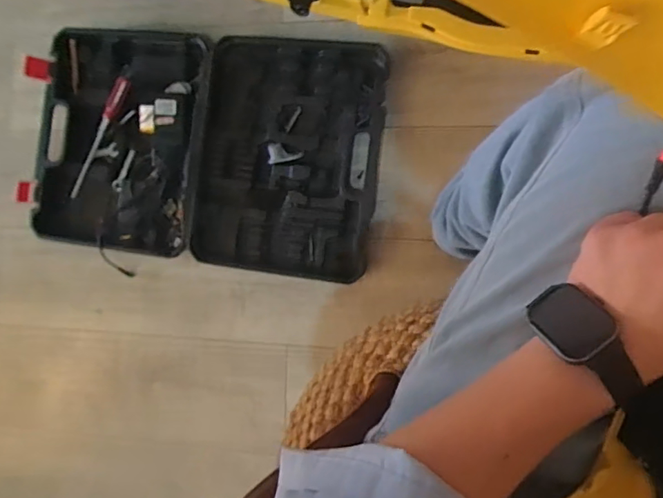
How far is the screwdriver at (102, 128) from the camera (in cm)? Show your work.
Edges: (127, 75), (70, 197)
Actual span parallel to the image plane ≈ 24.6 cm
Apparent span = sqrt((127 - 70)^2 + (197 - 75)^2) = 135 px
Focal length ≈ 500 px
Distance from the camera = focal length * actual span / apparent span = 500 * 24.6 / 135 = 91.1 cm
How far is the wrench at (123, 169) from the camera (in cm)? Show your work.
Edges: (134, 150), (114, 191)
Actual span parallel to the image plane ≈ 8.7 cm
Apparent span = sqrt((134 - 114)^2 + (191 - 150)^2) = 46 px
Distance from the camera = focal length * actual span / apparent span = 500 * 8.7 / 46 = 94.6 cm
